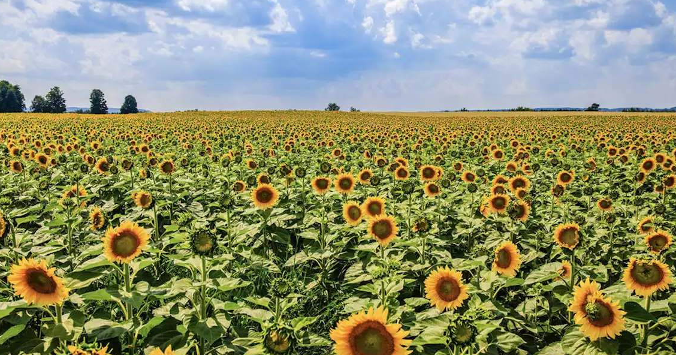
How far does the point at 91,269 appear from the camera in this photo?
11.6 ft

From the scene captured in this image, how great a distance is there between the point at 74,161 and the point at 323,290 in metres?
7.92

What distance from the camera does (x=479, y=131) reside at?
70.0 feet

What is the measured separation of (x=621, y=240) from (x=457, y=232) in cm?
179

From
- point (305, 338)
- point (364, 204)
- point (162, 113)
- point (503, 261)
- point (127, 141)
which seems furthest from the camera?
point (162, 113)

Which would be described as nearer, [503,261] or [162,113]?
[503,261]

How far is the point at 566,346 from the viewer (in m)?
2.95

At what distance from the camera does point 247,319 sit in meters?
4.38

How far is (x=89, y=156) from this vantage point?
28.8 feet

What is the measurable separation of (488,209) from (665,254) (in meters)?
1.81

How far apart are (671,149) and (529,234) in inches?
434

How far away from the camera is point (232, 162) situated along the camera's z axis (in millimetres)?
9280

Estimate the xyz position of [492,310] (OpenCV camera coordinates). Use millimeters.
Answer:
(1277, 1099, 3626)

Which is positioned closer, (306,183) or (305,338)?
(305,338)

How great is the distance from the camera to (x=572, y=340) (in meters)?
2.99

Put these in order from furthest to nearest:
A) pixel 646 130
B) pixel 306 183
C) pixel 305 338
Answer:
pixel 646 130
pixel 306 183
pixel 305 338

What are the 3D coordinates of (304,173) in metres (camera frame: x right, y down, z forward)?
(-0.55, -0.06, 7.10)

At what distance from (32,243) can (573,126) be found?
28149 mm

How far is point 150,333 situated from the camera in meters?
3.33

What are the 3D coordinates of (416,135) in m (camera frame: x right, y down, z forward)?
(3.23, -1.72, 18.03)

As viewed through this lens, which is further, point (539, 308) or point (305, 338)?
point (539, 308)

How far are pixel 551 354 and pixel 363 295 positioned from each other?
6.86 ft

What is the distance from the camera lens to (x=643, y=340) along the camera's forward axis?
9.97 ft
